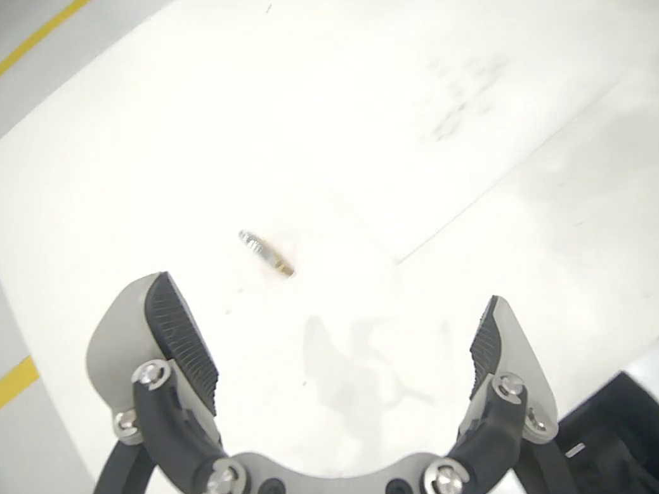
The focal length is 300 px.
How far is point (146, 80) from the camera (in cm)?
31.8
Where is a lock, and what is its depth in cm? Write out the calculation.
Location: (265, 254)
Endpoints: (240, 230), (293, 274)
Apparent span = √((293 - 240)² + (274 - 230)²) = 69 px
True span ≈ 5.8 cm
Depth = focal length · true span / apparent span = 300 · 5.8 / 69 = 25.2 cm
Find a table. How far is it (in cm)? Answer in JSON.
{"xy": [392, 44], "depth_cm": 29.6}
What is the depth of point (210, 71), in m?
0.312
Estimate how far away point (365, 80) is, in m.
0.295
